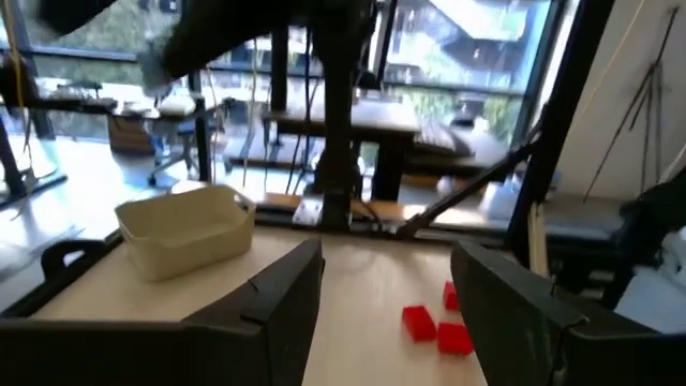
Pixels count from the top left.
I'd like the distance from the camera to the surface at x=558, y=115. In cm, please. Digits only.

56.1

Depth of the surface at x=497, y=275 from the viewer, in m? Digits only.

0.077

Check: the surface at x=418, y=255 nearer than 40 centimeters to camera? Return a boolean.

False

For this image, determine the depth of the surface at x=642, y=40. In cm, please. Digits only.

273.8

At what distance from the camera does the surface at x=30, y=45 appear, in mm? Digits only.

3256

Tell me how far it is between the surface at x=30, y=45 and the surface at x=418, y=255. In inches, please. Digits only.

171.3

